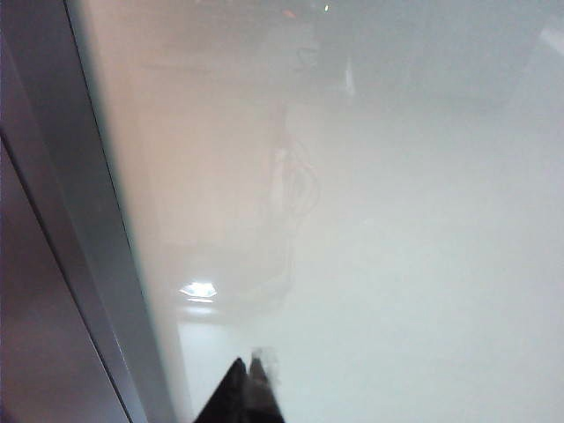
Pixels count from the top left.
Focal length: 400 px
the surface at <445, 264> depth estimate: 32.1 cm
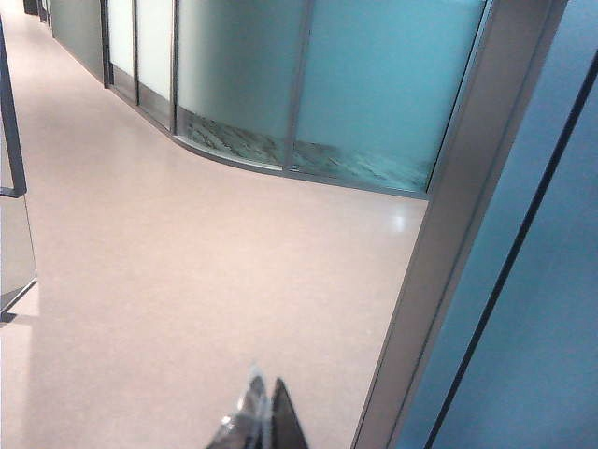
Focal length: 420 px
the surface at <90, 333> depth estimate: 118.0 cm
